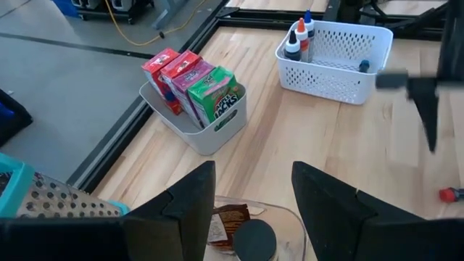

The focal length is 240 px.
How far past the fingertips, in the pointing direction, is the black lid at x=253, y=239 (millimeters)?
93
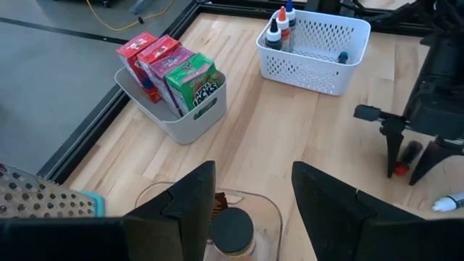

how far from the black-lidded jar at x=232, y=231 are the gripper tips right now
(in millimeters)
154
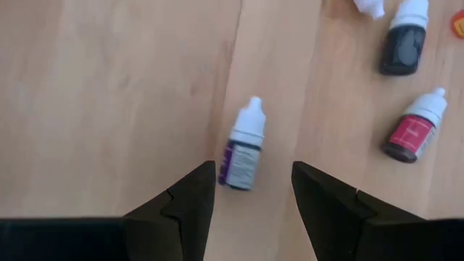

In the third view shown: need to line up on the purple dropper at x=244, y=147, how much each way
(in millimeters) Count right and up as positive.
[-5, 5]
